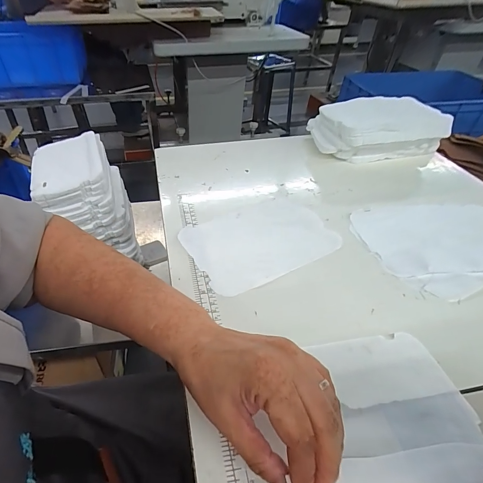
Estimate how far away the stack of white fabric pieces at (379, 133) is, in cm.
57.1
